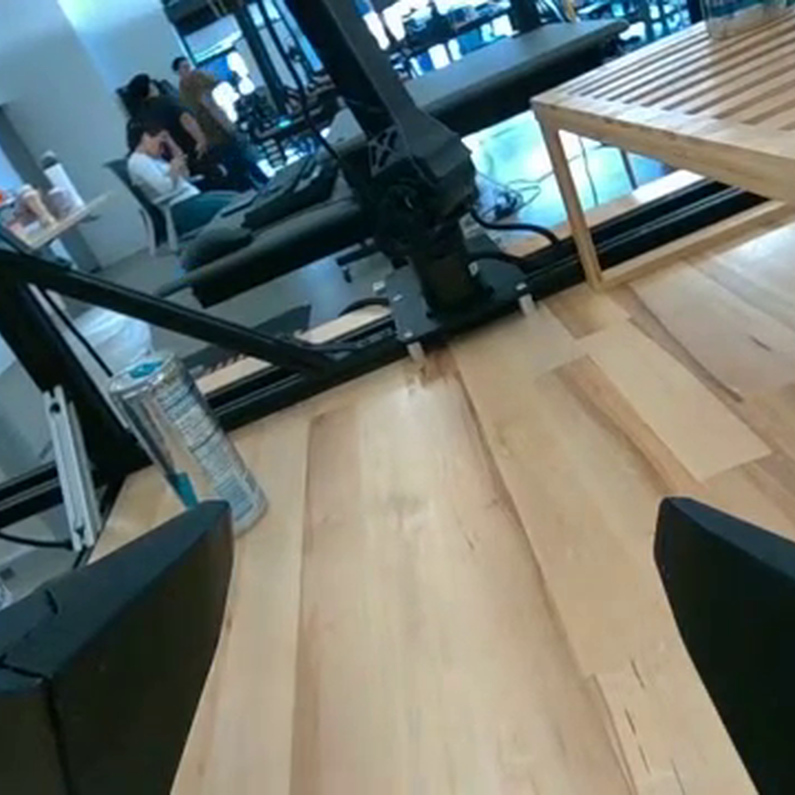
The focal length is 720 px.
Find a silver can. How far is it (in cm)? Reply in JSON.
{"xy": [157, 398], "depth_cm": 46.2}
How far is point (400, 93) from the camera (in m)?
0.579
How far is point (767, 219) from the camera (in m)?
0.595
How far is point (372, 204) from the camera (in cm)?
62.2
